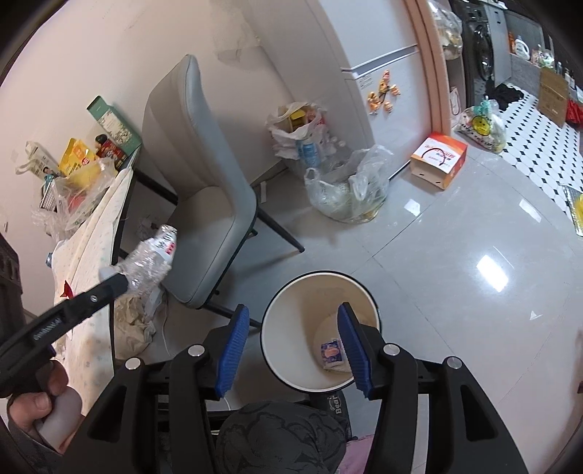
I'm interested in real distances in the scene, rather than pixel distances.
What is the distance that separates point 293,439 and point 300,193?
112.0 cm

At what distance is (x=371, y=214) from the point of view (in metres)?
0.91

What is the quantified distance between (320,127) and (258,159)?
450mm

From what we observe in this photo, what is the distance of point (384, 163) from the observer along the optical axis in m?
0.71

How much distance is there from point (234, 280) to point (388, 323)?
742mm

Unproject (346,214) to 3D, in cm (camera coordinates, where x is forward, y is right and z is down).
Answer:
(92.0, 23.2, -14.9)

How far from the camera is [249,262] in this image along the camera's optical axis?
1104 millimetres

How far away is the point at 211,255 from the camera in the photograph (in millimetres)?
594

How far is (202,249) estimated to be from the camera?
0.62 metres

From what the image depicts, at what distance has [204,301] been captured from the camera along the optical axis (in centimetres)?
59.6

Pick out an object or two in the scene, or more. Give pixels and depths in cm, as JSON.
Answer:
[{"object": "bottle", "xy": [151, 257], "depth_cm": 18.9}, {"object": "grey chair", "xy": [204, 204], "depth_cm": 74.4}, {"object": "bin", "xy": [271, 350], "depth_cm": 43.7}, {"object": "orange box", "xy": [439, 158], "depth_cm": 77.4}, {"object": "fridge", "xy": [375, 65], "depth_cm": 53.5}, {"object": "blue tissue pack", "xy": [331, 352], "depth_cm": 56.0}]

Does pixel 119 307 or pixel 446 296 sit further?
pixel 119 307

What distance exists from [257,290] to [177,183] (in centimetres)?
58.2

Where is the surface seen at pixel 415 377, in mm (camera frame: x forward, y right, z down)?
(58, 42, 43)

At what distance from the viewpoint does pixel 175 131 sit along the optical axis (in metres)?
0.62

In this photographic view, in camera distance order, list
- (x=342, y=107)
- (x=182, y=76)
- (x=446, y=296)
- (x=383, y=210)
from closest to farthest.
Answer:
(x=182, y=76)
(x=446, y=296)
(x=342, y=107)
(x=383, y=210)

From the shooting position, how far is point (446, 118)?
747 mm

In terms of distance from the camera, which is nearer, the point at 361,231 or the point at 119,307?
the point at 361,231
